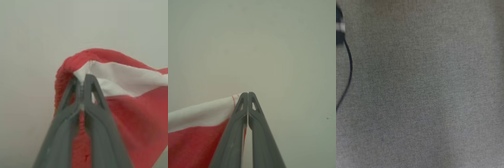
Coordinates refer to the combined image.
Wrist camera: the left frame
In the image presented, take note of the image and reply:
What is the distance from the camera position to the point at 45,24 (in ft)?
1.02

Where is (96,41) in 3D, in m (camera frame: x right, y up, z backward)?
(0.025, 0.089, -0.387)

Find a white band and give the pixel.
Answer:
(146,80)

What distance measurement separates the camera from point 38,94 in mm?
354

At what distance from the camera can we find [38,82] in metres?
0.35

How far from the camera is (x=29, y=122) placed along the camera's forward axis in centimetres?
36.5

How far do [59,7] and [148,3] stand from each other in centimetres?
23.3

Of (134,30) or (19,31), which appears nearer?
(19,31)

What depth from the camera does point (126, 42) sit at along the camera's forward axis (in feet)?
1.44

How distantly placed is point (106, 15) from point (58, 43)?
11.8cm

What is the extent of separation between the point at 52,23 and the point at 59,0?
40 millimetres

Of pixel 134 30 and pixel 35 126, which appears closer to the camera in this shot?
pixel 35 126

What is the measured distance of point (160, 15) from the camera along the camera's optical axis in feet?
1.55

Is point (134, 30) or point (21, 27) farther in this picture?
point (134, 30)

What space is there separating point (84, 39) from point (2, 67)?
162 mm

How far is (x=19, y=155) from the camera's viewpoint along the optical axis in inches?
14.98

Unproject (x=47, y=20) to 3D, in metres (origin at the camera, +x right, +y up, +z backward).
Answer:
(-0.062, 0.107, -0.309)

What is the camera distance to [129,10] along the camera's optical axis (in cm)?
40.8
